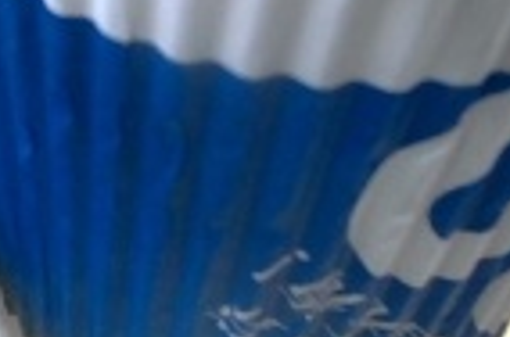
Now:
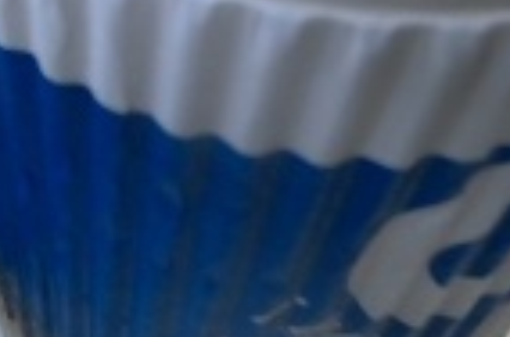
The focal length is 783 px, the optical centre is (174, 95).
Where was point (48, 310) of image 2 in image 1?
on the gripper
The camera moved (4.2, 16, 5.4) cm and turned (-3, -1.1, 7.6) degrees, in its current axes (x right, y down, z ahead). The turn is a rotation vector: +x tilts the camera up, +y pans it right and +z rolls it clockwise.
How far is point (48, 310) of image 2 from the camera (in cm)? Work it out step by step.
In image 1: it moves with the camera, so can't triangulate
Estimated depth ≈ 7.4 cm
